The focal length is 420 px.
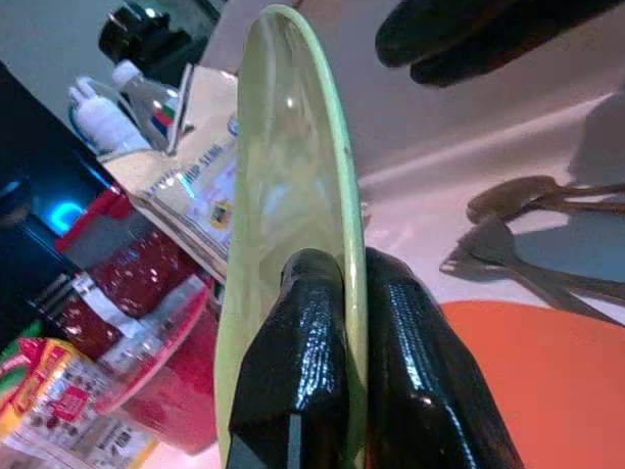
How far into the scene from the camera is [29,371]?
0.40 metres

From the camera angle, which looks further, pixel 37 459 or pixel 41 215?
pixel 41 215

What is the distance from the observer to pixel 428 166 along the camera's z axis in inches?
14.26

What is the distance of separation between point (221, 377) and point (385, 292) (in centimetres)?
16.8

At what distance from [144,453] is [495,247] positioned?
1.227 ft

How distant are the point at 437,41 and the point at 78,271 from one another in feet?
1.66

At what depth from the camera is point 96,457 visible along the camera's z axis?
1.247 ft

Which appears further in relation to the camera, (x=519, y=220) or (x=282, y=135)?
(x=519, y=220)

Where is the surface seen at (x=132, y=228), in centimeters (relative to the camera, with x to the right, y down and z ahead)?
(-20.7, -0.7, 47.3)

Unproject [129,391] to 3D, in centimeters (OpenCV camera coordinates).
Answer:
(-13.5, 11.5, 30.2)

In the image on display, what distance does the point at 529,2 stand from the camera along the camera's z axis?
0.383 ft

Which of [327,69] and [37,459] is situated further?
[37,459]

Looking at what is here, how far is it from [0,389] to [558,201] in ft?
1.76

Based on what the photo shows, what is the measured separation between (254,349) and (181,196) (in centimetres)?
30.6

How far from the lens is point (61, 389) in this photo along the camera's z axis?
37.5cm

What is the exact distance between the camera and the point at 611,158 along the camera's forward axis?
0.24 meters

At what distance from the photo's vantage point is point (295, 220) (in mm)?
170

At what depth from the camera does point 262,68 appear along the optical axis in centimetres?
18.2

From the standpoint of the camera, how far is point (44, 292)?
1.631 feet

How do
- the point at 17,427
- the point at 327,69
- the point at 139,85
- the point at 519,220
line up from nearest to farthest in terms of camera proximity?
1. the point at 327,69
2. the point at 519,220
3. the point at 17,427
4. the point at 139,85

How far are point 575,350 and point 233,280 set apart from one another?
16.4 cm

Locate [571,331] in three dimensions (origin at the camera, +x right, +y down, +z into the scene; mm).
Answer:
(102, 38, 163)

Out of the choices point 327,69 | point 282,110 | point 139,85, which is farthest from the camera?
point 139,85
